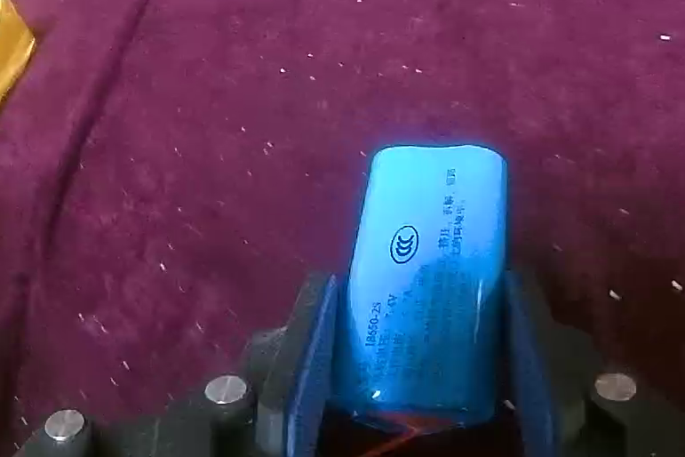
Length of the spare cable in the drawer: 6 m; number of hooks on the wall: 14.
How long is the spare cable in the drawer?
6 m

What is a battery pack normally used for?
Powering electronic devices

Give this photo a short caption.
Gripper with a blue battery pack over maroon cloth

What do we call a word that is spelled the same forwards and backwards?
A word that reads the same in both directions is called a palindrome.

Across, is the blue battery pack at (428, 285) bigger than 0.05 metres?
no

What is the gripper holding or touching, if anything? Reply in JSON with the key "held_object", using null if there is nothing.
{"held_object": "blue battery pack"}

